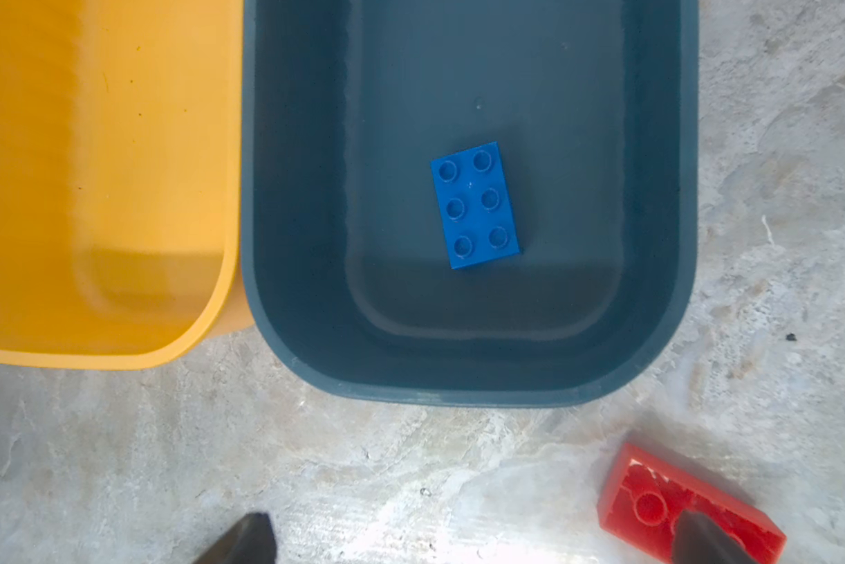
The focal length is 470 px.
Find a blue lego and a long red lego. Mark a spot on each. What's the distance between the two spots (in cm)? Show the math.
Blue lego: pixel (478, 229), depth ≈ 20.7 cm
Long red lego: pixel (649, 491), depth ≈ 19.1 cm
Difference across the image ≈ 12.4 cm
Depth difference = 20.7 − 19.1 = 1.6 cm
Total distance = √(difference across the image² + depth difference²) = √(12.4² + 1.6²) = 12.5 cm
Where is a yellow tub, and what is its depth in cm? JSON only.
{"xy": [82, 85], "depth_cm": 26.8}
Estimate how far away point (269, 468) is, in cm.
24.7
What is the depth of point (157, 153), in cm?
26.1
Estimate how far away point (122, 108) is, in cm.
26.6
